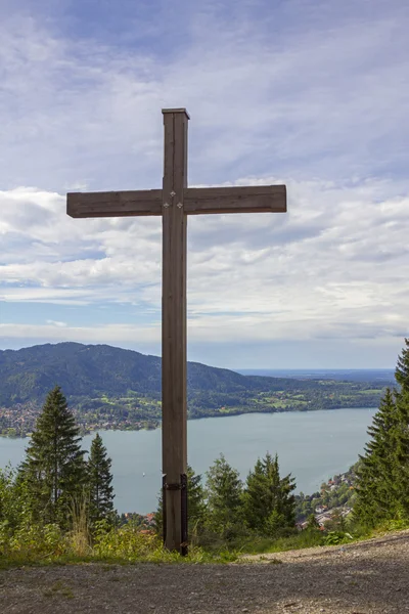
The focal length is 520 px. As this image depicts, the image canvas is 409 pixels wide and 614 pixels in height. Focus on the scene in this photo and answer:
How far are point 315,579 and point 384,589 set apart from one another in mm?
416

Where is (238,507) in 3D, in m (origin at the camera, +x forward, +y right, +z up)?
(26.11, 1.70, -9.95)

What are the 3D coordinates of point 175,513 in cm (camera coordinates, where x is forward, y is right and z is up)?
(448, -25, -176)

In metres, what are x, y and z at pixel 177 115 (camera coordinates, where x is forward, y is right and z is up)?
(4.76, -0.25, 1.74)

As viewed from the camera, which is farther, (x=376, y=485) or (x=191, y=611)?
(x=376, y=485)

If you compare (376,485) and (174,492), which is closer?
(174,492)

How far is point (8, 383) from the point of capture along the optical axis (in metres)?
74.4

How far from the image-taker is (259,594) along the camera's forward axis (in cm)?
297

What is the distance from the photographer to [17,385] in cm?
7400

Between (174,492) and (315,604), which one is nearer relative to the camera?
(315,604)

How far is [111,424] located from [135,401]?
8.88 m

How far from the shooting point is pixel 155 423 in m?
64.1

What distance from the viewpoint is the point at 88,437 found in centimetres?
6631

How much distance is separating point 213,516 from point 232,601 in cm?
2659

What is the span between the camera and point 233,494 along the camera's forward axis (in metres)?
30.1

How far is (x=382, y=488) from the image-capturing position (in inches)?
860

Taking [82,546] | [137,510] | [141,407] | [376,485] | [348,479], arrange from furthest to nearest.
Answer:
[141,407] > [348,479] > [137,510] > [376,485] > [82,546]

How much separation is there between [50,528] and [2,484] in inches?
105

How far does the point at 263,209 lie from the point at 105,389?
254ft

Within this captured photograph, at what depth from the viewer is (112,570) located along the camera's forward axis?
354cm

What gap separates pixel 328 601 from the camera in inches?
110

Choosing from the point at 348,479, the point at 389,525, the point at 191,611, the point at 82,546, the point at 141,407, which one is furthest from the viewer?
the point at 141,407

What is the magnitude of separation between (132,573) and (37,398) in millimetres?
71010
